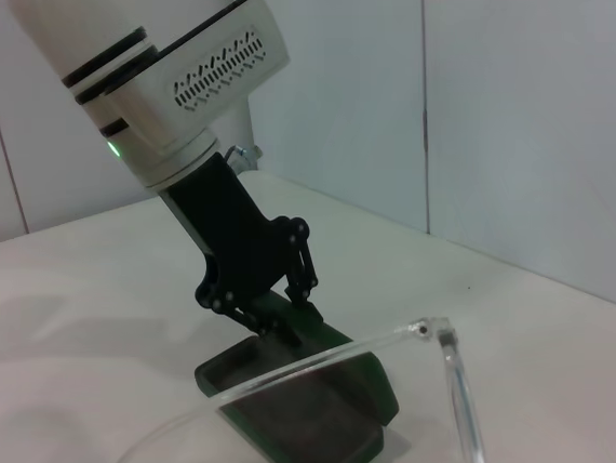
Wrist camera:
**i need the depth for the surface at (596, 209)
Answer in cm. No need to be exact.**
61 centimeters

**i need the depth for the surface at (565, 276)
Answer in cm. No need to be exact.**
67 centimeters

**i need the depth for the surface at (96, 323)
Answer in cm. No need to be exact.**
69 centimeters

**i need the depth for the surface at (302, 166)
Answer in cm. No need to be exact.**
99 centimeters

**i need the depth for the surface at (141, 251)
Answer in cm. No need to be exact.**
85 centimeters

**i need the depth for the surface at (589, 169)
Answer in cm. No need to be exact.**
60 centimeters

